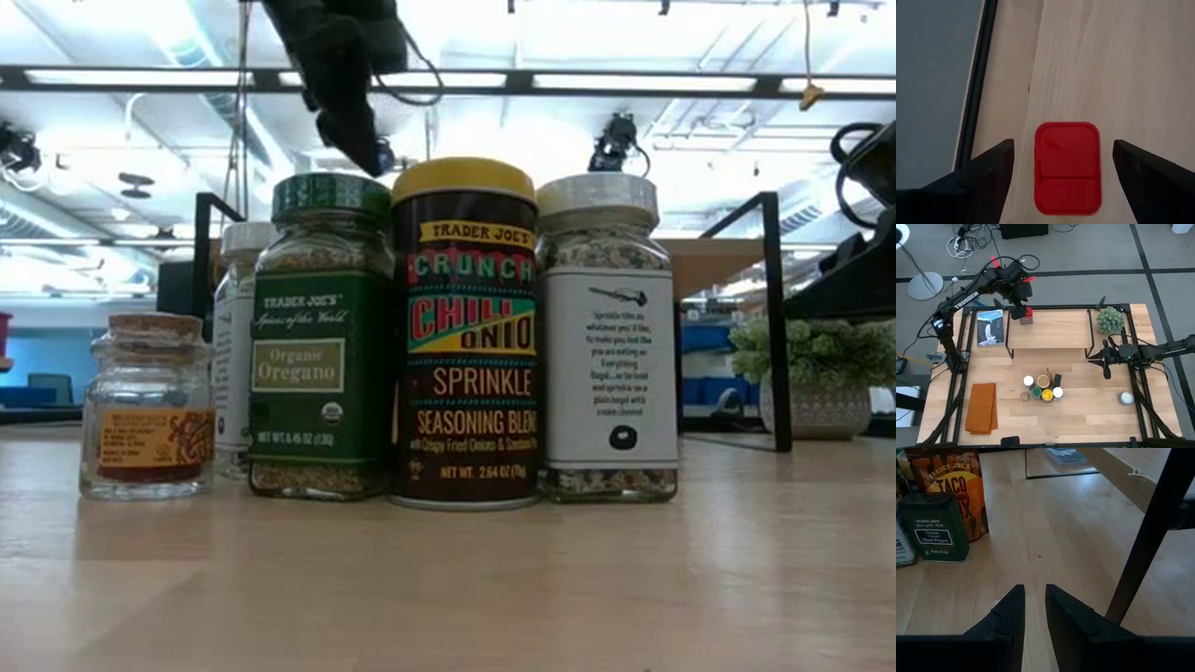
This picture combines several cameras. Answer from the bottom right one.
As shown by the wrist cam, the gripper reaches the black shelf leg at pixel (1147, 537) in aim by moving up.
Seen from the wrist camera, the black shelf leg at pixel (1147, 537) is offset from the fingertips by 4 cm right.
